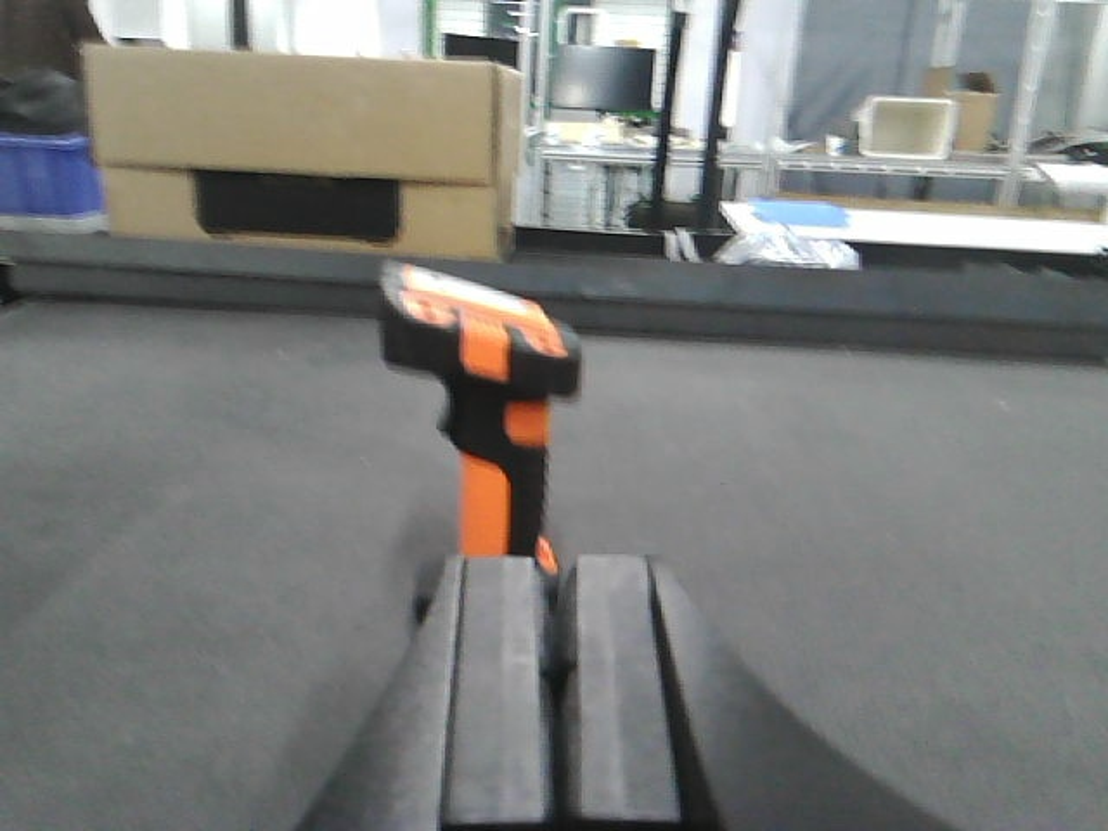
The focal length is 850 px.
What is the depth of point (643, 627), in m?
0.098
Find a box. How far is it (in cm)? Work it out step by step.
Position in the image: (359, 154)
Edge pixels: (296, 244), (304, 56)
Span in the image = √((304 - 296)² + (244 - 56)²) = 188 px
Physical span ≈ 21.5 cm
Depth = focal length × physical span / span in the image = 850 × 21.5 / 188 = 97.2 cm
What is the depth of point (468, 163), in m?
1.002
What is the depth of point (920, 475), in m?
0.653
